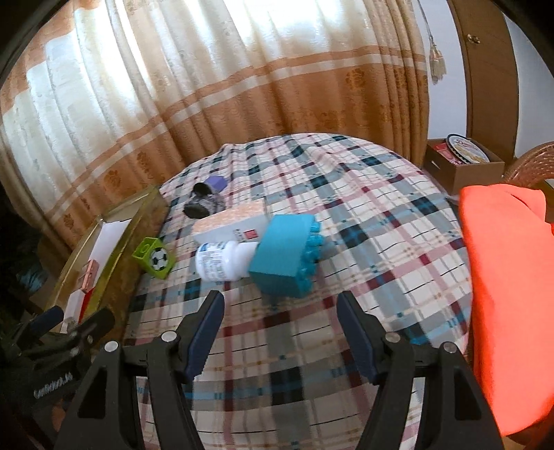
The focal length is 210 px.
Which direction, as seen by the camera, would carry the green block at (x=152, y=257) toward the teal building block at (x=281, y=268) rather than away from it: right or left? -> Right.
Which side edge, right or left, would the green block at (x=152, y=257) leave the frame through if it took the longest horizontal path out? -> Right.
